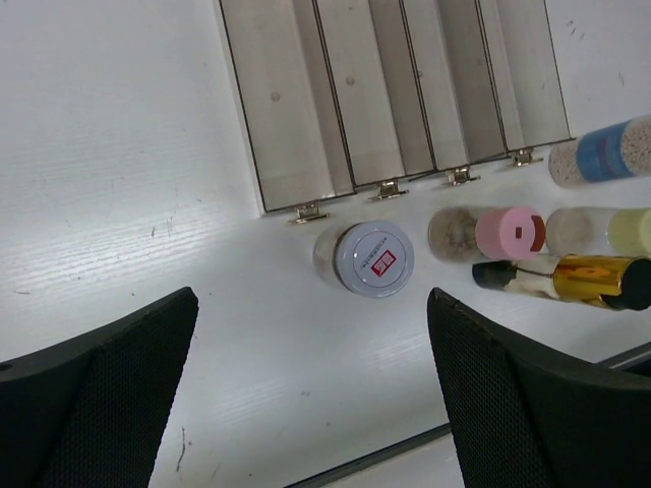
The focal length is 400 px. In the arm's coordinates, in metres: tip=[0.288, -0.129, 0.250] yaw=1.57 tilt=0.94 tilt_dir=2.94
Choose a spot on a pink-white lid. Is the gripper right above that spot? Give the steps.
Pink-white lid: pixel (510, 233)
Where the gripper would land: (254, 272)
Offset right in the picture ≈ 0.199 m
Offset up in the picture ≈ 0.036 m
Picture right, in the arm's axes = (cos(yaw), sin(yaw)) = (cos(1.57), sin(1.57)) = (0.001, 1.000)
Picture up, in the arm's axes = (-sin(yaw), cos(yaw)) = (-1.000, 0.001)
Move = offset right × picture right + offset up × picture up = 0.199 × (0.001, 1.000) + 0.036 × (-1.000, 0.001) = (-0.036, 0.199) m
New position = tip + move = (0.288, -0.129) + (-0.036, 0.199) = (0.252, 0.070) m
Length of the move = √((-0.036)² + 0.199²) = 0.202 m
Lined up (within 0.02 m)? 0.202 ≥ 0.02, so no
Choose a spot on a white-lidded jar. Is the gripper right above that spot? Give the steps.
White-lidded jar: pixel (364, 258)
Where the gripper would land: (254, 272)
Offset right in the picture ≈ 0.076 m
Offset up in the picture ≈ 0.014 m
Picture right, in the arm's axes = (cos(yaw), sin(yaw)) = (cos(1.57), sin(1.57)) = (0.001, 1.000)
Picture up, in the arm's axes = (-sin(yaw), cos(yaw)) = (-1.000, 0.001)
Move = offset right × picture right + offset up × picture up = 0.076 × (0.001, 1.000) + 0.014 × (-1.000, 0.001) = (-0.014, 0.076) m
New position = tip + move = (0.288, -0.129) + (-0.014, 0.076) = (0.274, -0.053) m
Length of the move = √((-0.014)² + 0.076²) = 0.077 m
Lined up (within 0.02 m)? 0.077 ≥ 0.02, so no
